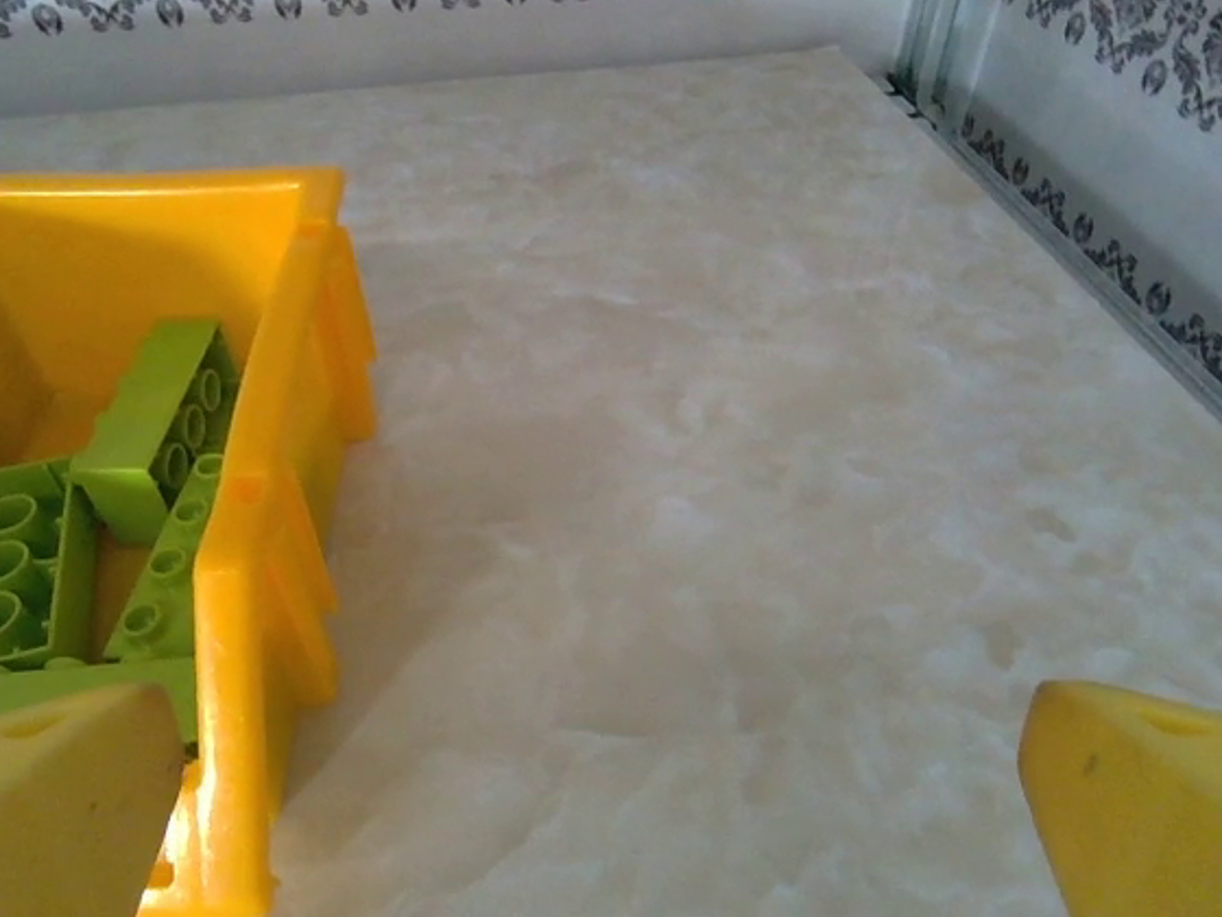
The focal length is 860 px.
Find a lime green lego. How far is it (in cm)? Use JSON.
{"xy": [169, 413], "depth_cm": 23.5}
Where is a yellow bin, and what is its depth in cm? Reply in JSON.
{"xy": [38, 278], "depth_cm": 25.0}
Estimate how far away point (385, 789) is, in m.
0.20
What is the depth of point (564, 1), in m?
0.47
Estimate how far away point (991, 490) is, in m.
0.26
